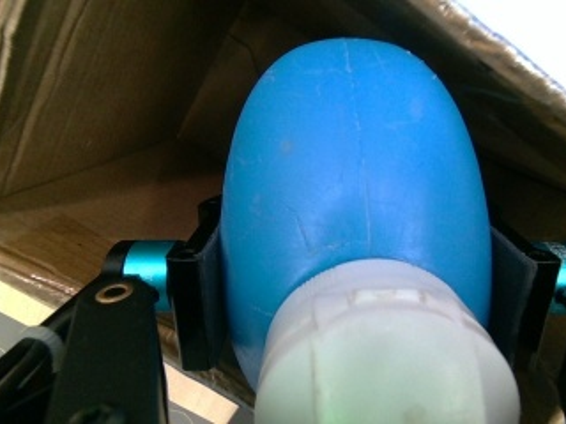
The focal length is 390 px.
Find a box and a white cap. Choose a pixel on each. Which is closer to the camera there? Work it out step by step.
Box: at (59, 198), depth ≈ 12.2 cm
White cap: at (382, 355), depth ≈ 5.1 cm
Compare the depths: 5.1 < 12.2
Answer: white cap
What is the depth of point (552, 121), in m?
0.080
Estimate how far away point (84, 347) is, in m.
0.057
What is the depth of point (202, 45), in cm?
19.3
